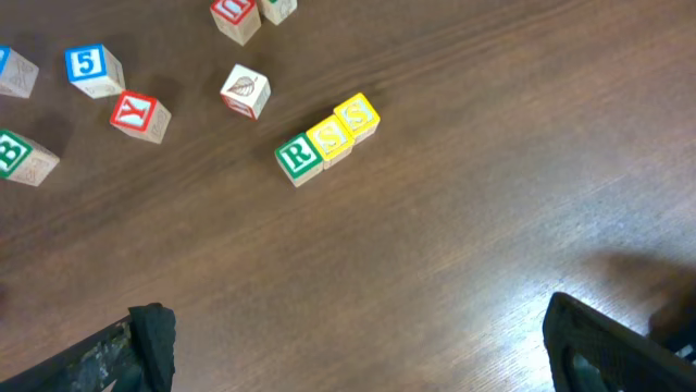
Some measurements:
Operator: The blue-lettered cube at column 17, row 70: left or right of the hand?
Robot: Left!
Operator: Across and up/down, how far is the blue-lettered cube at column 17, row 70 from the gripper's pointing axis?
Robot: Shift 0.280 m left and 0.038 m up.
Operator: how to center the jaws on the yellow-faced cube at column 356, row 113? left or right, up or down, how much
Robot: Adjust 0.007 m right and 0.003 m up.
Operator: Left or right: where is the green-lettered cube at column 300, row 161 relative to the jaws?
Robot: Easy: left.
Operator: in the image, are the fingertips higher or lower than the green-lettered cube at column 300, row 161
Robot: The fingertips are lower in the image.
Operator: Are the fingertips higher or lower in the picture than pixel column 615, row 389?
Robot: The fingertips are higher in the picture.
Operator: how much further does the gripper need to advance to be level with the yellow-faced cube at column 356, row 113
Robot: Close to 0.232 m.
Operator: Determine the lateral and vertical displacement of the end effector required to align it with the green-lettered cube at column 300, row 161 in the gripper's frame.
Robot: Move 0.039 m left and 0.030 m down.
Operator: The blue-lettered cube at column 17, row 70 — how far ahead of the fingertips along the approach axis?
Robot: Still 0.242 m.
